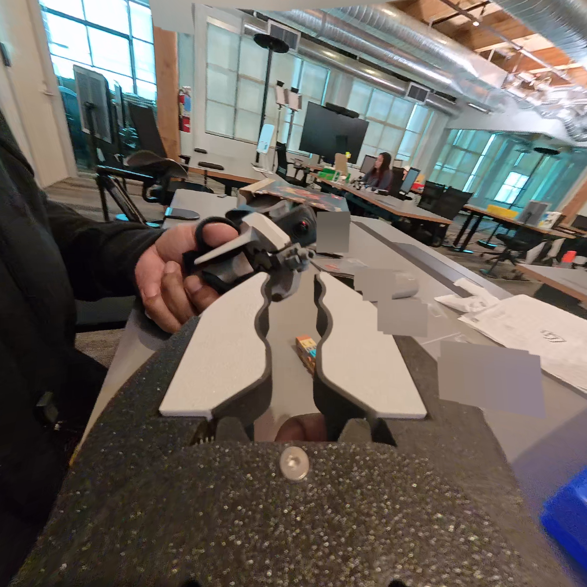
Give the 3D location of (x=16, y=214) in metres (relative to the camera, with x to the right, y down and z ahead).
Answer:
(-0.189, -0.054, 0.168)

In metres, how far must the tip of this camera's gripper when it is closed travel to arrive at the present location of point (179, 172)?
0.536

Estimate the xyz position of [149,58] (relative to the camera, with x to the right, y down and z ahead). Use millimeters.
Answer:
(-2523, -4107, 4310)

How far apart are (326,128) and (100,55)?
4.001 meters

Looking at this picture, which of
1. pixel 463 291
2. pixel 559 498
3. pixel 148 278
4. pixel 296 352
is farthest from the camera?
pixel 463 291

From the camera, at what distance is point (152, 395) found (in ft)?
0.217

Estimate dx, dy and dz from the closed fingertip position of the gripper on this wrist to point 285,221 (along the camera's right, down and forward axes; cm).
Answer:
(-0.9, -7.3, 13.8)

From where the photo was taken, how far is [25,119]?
2.437 meters

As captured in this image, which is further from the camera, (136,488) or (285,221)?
(285,221)

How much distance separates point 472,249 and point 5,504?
19.889 feet

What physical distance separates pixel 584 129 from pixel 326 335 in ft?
26.302

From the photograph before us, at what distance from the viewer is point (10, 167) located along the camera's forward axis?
0.187m

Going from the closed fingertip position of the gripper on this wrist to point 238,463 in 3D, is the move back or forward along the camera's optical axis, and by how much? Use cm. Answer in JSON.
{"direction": "back", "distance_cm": 9.5}

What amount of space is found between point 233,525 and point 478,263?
5094 millimetres

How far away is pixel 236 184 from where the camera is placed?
1868 millimetres

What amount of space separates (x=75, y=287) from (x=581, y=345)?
2.289 feet

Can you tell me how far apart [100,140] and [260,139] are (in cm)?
132.9

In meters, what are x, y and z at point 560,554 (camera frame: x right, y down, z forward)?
(0.175, 0.171, 0.161)

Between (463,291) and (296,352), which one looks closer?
(296,352)

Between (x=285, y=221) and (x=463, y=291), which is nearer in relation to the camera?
(x=285, y=221)

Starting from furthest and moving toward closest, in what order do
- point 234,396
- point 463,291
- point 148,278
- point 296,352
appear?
point 463,291 → point 296,352 → point 148,278 → point 234,396

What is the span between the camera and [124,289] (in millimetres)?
287

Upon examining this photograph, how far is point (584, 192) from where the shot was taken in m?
4.576

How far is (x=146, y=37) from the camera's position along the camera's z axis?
414.2 cm

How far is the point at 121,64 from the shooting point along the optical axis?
4209 mm

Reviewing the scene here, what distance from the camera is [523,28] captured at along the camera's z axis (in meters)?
3.516

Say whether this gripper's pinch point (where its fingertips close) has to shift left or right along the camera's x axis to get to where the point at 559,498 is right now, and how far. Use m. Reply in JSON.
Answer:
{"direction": "right", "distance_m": 0.164}
